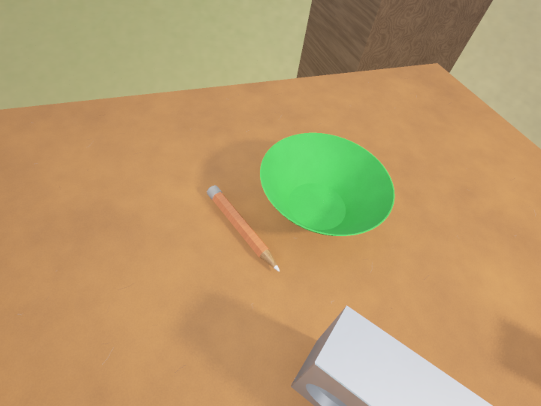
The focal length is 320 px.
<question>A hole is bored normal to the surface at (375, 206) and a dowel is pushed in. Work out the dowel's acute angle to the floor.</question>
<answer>about 37 degrees</answer>
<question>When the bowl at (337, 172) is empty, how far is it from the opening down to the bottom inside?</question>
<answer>about 3.5 cm</answer>
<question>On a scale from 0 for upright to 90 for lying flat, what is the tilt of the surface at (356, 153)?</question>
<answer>about 33 degrees</answer>
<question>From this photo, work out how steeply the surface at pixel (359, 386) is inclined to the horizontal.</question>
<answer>about 0 degrees</answer>
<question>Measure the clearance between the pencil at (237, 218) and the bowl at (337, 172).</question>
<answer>about 2.6 cm</answer>
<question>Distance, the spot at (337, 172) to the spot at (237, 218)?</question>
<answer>about 10.1 cm</answer>
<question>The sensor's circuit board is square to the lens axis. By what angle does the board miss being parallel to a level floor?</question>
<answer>about 38 degrees</answer>
